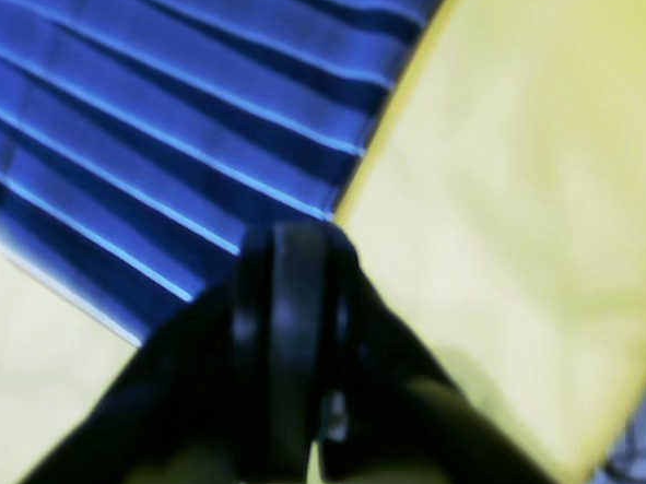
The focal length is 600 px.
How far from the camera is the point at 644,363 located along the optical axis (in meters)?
0.189

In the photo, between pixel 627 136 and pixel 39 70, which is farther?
pixel 39 70

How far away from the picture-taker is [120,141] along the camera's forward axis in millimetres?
259

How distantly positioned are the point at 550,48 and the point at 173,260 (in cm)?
15.9

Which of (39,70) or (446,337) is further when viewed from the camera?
(39,70)

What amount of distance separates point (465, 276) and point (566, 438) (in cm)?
6.0

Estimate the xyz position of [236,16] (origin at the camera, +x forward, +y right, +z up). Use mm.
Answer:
(251, -36, 93)

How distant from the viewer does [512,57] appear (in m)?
0.211

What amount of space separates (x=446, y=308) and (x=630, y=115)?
84 millimetres

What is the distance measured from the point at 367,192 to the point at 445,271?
0.133 ft

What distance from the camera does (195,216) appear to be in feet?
0.798

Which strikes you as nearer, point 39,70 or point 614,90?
point 614,90

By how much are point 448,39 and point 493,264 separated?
0.082 m

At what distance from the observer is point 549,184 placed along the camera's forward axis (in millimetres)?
202

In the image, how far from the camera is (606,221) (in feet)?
0.643

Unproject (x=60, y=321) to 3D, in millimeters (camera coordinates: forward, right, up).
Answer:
(249, -114, -35)

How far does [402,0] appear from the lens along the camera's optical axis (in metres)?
0.228

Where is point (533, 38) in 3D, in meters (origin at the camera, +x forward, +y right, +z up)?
(0.210, 0.070, 0.068)

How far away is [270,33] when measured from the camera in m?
0.245

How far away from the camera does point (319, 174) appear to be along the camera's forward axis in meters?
0.229

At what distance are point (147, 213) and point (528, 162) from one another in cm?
15.1
